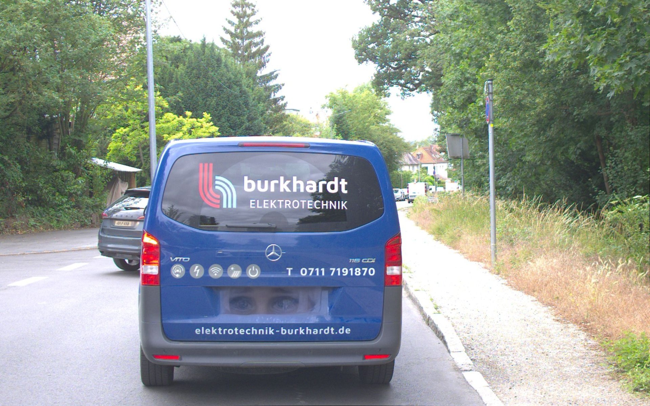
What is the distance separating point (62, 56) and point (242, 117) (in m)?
28.9

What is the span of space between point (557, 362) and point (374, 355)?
8.92 ft

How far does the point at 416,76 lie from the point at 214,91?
18633 millimetres

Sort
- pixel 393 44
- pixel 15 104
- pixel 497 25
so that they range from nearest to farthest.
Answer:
pixel 497 25
pixel 15 104
pixel 393 44

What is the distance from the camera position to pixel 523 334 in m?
11.0

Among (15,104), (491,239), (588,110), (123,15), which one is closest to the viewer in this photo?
(491,239)

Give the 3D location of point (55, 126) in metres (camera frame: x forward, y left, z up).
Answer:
(35.31, 8.13, 2.19)

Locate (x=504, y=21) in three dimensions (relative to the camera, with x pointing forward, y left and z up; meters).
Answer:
(25.17, -3.95, 3.82)

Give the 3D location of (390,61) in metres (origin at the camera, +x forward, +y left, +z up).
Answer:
(78.42, -4.57, 9.23)

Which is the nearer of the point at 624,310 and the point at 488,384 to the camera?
the point at 488,384

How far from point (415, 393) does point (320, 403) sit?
86 centimetres

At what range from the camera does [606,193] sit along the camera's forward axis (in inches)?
1057

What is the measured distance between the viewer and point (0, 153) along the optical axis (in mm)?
28514

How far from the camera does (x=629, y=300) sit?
11832 millimetres

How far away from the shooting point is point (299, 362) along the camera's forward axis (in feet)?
24.9

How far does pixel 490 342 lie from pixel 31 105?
21090 mm

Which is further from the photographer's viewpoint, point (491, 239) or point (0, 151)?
point (0, 151)

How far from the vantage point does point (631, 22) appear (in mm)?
13436

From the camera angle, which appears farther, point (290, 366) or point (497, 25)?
point (497, 25)

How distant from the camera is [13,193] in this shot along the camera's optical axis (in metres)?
32.1

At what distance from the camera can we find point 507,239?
19.4 meters

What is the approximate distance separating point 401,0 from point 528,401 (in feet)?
234

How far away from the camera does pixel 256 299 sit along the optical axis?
25.0 ft
